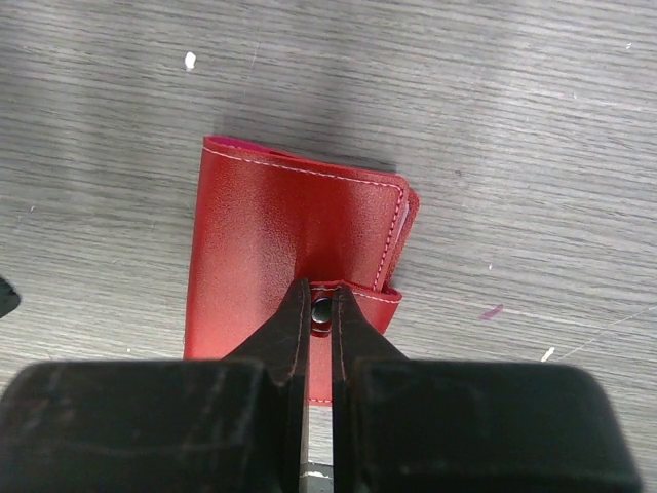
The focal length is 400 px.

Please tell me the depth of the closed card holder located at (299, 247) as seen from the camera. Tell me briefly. I'd say 0.143 meters.
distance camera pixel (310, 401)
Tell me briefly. 0.172 meters, roughly.
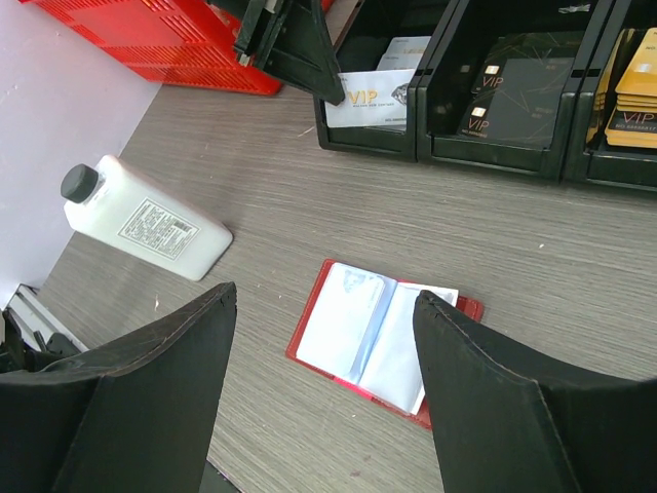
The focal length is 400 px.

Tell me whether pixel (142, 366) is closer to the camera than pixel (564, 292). yes
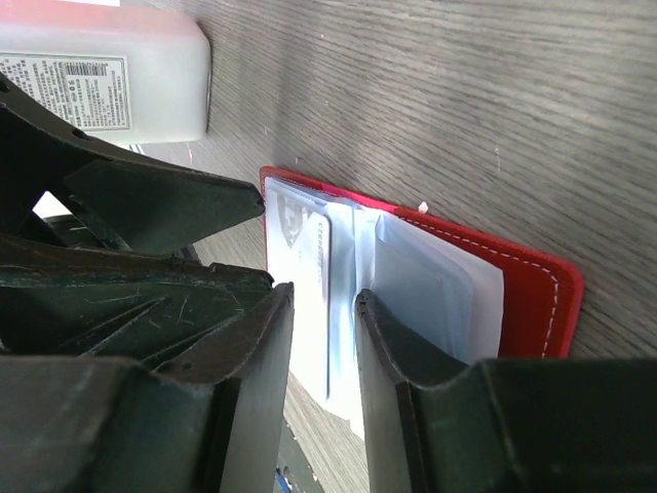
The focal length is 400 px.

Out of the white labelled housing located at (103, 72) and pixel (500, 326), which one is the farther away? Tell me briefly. My answer is the white labelled housing located at (103, 72).
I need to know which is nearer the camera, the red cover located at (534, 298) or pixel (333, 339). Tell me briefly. The nearer one is the red cover located at (534, 298).
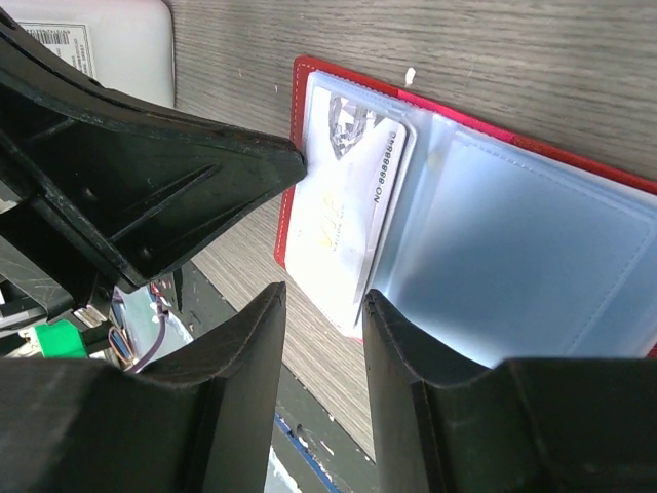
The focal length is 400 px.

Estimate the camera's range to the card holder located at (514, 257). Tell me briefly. Roughly 0.112 meters from the viewpoint.
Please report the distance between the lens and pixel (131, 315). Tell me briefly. Close to 0.699 meters.
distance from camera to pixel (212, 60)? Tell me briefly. I'd estimate 0.228 meters.
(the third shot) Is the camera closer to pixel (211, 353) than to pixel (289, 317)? yes
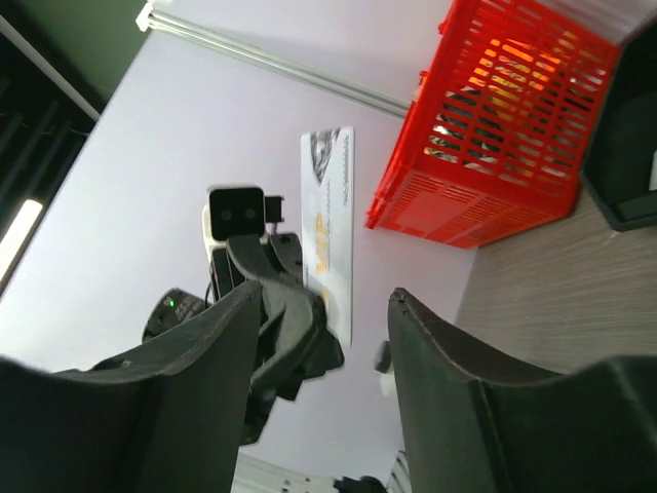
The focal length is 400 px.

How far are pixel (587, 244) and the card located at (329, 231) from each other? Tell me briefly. The distance is about 0.391 meters.
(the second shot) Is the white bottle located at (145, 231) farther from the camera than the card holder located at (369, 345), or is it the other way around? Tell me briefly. I'd go with the white bottle.
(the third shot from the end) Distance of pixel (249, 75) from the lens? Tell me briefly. About 0.209 meters from the camera.
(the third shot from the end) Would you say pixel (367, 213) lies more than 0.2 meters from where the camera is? no
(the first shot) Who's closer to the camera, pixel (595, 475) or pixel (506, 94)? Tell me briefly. Going with pixel (595, 475).
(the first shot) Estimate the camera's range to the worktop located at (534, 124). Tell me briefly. The depth is 0.135 meters.
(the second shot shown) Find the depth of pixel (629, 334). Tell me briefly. 0.262 meters from the camera.
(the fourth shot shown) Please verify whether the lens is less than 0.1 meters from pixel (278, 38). no
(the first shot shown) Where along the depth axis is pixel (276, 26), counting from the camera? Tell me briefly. It's roughly 0.128 meters from the lens.
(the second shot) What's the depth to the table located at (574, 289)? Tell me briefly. Around 0.287 meters.
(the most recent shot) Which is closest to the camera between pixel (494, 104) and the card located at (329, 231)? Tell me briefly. The card located at (329, 231) sits closer.
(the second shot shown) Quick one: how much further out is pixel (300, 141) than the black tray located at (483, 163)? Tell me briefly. Approximately 0.174 meters.
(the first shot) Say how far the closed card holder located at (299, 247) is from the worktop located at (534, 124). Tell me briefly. Approximately 0.091 meters.
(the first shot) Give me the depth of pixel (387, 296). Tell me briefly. Looks like 0.152 meters.
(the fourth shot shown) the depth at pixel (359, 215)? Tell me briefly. I'd say 0.153 meters.
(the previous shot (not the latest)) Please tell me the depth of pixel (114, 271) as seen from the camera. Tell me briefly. It's about 0.146 meters away.
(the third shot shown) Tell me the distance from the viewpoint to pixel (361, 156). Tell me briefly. About 0.141 meters from the camera.
